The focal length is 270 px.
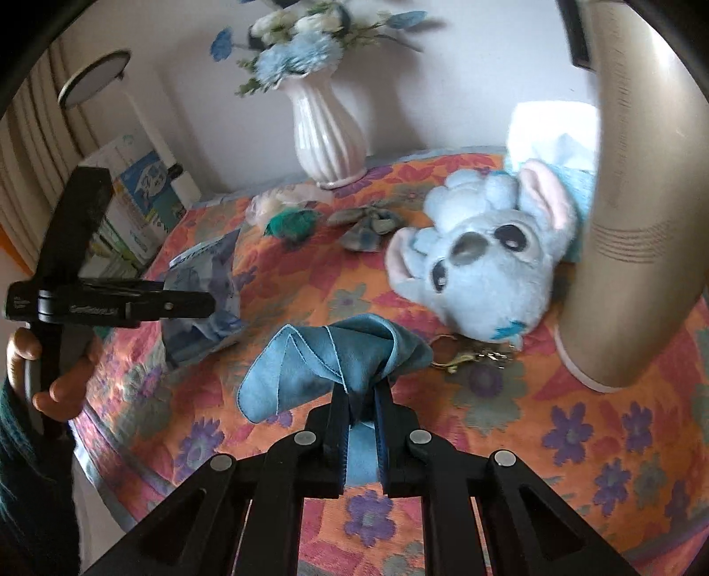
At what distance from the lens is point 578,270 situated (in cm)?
10.3

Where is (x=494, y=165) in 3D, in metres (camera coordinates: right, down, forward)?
(0.168, -0.184, 0.269)

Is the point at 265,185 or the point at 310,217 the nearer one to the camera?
the point at 310,217

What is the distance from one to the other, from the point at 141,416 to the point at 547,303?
316 millimetres

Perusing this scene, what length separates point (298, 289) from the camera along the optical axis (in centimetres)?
22.0

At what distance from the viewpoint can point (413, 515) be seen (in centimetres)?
9.6

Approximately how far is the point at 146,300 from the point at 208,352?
0.070m

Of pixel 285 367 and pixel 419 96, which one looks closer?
pixel 285 367

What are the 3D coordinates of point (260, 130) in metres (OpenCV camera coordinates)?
(-0.178, -0.336, 0.393)

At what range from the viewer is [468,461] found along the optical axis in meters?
0.069

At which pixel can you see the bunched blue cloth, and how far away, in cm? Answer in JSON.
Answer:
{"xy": [330, 361], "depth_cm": 10.8}

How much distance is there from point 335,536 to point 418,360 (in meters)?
0.096

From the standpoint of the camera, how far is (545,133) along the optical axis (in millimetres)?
118

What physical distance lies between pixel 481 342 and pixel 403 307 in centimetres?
5.6

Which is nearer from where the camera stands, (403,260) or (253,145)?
(403,260)

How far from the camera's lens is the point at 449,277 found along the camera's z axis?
0.128 m

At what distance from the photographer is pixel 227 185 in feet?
1.656

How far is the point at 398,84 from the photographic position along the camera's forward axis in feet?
0.973
